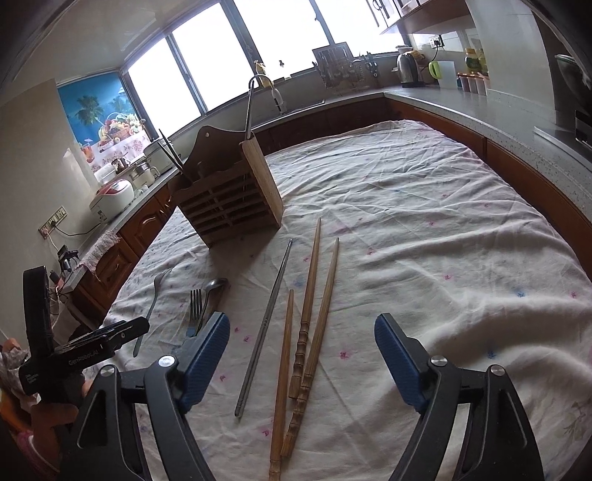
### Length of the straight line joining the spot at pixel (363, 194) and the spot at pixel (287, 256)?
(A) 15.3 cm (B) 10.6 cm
A

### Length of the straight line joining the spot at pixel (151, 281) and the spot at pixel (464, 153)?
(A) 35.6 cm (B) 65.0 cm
B

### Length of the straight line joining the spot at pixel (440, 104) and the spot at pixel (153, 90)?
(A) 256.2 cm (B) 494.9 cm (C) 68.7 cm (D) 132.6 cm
A

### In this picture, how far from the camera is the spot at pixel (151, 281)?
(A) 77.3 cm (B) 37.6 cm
B

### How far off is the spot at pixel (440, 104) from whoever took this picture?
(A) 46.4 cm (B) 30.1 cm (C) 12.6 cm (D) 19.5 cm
A

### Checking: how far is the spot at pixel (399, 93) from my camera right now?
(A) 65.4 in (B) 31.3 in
B

